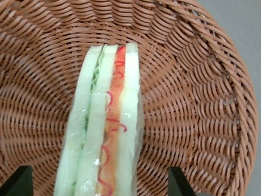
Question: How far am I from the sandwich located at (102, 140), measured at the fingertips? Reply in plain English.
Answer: Distance is 2.3 centimetres.

